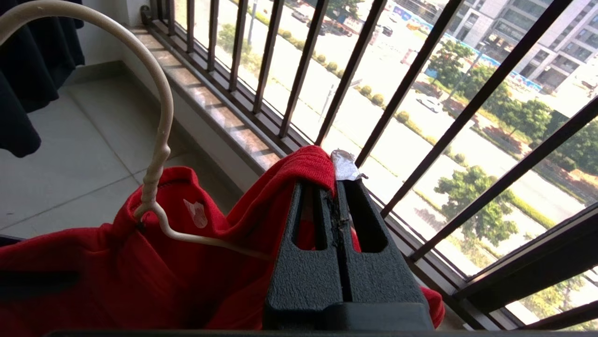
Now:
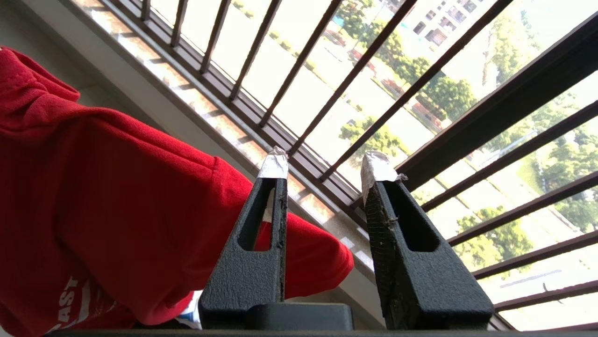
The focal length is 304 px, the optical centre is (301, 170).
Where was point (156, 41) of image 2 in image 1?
[240, 109]
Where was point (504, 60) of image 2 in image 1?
out of view
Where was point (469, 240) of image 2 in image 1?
out of view
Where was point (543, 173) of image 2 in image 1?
out of view
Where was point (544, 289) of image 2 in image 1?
out of view
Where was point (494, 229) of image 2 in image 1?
out of view
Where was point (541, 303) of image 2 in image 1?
out of view
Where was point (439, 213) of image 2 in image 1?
out of view
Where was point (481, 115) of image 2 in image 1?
out of view
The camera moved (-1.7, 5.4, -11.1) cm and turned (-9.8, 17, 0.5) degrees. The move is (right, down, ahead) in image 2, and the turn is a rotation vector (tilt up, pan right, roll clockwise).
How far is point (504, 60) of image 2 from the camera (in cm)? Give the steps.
Match in image 1: out of view, so can't triangulate
Depth by eye ≈ 59.5 cm
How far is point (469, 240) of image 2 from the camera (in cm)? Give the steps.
Match in image 1: out of view, so can't triangulate
Depth by eye ≈ 86.2 cm
